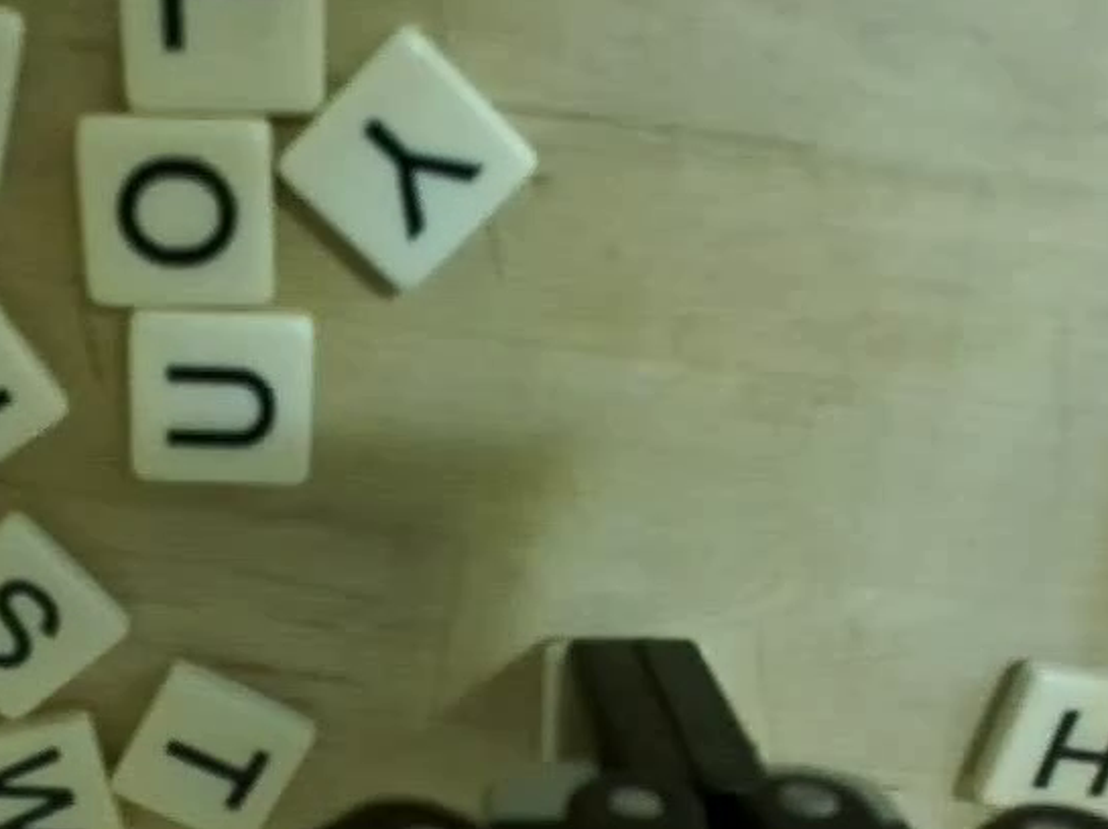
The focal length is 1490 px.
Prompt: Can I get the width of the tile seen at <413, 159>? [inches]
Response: Roughly 0.7 inches

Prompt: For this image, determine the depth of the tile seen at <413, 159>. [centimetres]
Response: Roughly 14.4 centimetres

